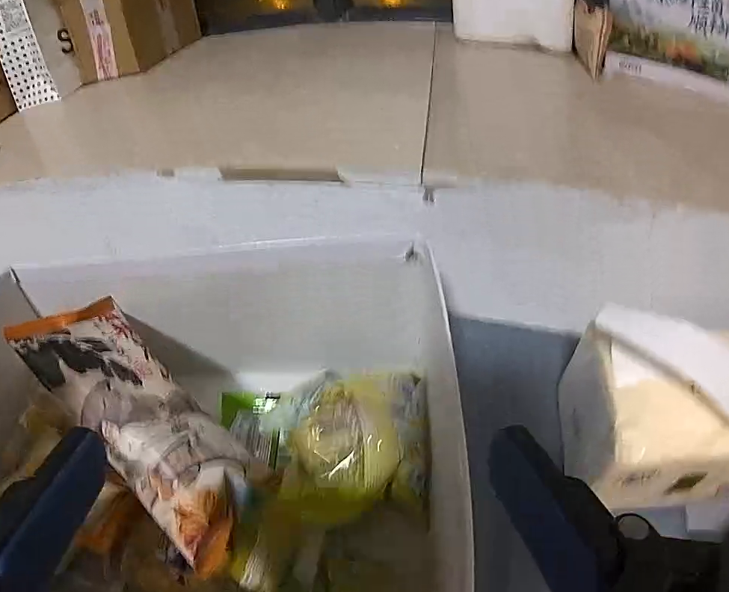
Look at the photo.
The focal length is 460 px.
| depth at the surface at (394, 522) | 8.8 in |
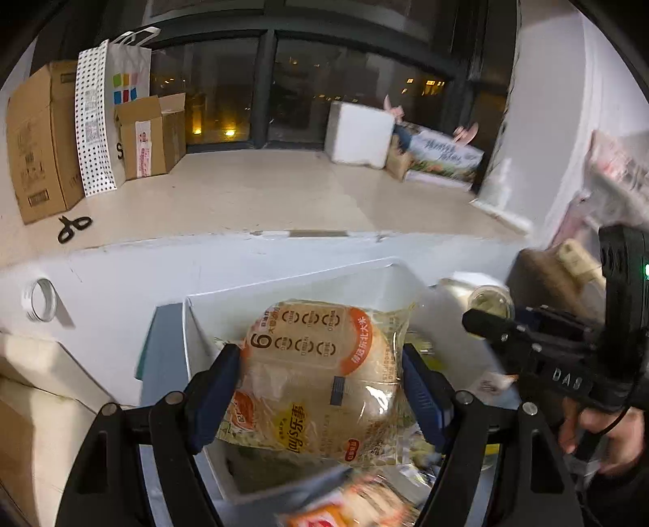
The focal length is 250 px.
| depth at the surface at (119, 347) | 16.3 in |
